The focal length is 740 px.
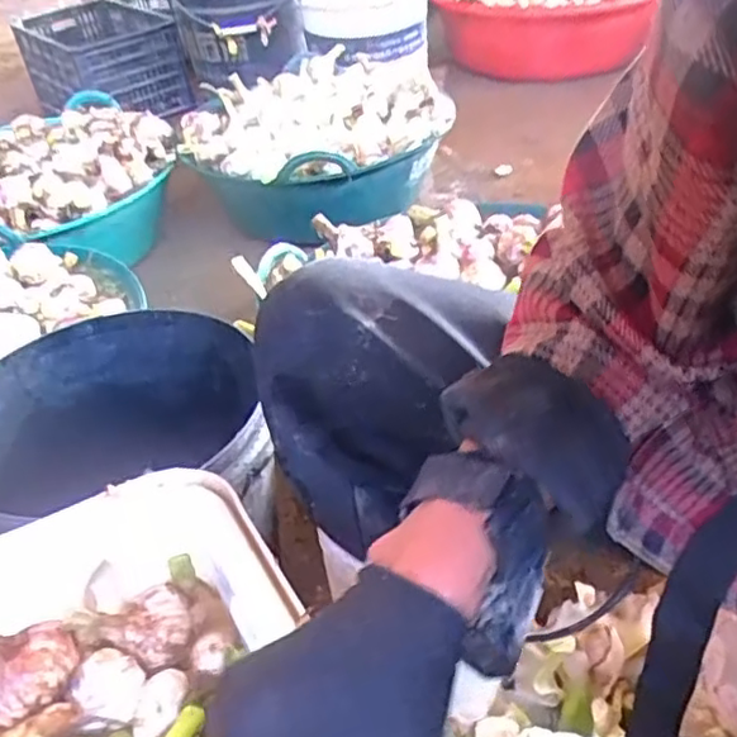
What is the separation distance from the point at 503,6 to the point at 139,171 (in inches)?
43.74

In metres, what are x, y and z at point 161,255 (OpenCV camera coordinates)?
(-0.375, -0.205, 1.337)

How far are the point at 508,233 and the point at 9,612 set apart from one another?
30.51 inches

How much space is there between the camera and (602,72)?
194.3cm

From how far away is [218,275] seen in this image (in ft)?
4.585

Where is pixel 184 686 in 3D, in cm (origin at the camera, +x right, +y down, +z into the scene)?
(-11.0, 19.0, 44.1)

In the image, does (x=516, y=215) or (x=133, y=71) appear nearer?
(x=516, y=215)

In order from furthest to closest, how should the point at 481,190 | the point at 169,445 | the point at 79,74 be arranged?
1. the point at 79,74
2. the point at 481,190
3. the point at 169,445

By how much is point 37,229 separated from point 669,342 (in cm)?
115.9

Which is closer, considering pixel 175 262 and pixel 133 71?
pixel 175 262

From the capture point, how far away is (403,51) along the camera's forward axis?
169.7 centimetres

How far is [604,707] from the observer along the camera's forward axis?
2.125ft

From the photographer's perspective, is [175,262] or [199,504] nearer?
[199,504]

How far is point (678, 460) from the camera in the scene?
421 mm

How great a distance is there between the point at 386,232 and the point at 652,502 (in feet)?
2.348

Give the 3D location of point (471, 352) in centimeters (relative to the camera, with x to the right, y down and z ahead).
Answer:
(6.3, -1.0, 45.1)

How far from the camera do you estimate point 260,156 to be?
1316mm

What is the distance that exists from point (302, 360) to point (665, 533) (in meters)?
0.233

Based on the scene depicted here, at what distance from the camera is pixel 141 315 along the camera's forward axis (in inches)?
30.16

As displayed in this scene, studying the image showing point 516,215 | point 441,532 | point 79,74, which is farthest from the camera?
point 79,74

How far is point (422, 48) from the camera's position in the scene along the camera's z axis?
1704 mm

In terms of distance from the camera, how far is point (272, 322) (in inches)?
18.36

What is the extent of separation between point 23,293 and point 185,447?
0.404 meters
